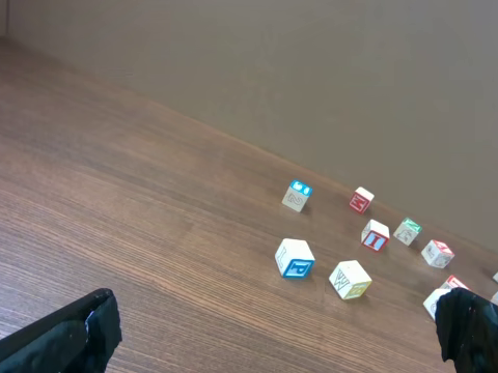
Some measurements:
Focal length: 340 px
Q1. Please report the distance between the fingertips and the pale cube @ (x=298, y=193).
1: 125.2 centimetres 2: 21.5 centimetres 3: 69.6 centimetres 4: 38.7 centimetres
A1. 4: 38.7 centimetres

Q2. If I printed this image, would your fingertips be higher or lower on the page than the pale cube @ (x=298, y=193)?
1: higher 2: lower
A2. 2: lower

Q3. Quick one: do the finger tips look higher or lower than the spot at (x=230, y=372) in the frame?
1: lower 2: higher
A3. 2: higher

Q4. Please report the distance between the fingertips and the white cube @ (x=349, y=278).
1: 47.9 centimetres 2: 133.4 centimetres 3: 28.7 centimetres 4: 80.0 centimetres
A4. 3: 28.7 centimetres

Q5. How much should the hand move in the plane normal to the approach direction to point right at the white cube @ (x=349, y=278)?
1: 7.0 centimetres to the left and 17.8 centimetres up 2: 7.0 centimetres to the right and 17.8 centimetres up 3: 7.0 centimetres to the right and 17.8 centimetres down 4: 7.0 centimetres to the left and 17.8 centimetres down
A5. 3: 7.0 centimetres to the right and 17.8 centimetres down

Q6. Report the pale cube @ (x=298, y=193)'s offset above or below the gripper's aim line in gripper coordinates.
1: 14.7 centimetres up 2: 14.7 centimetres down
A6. 2: 14.7 centimetres down

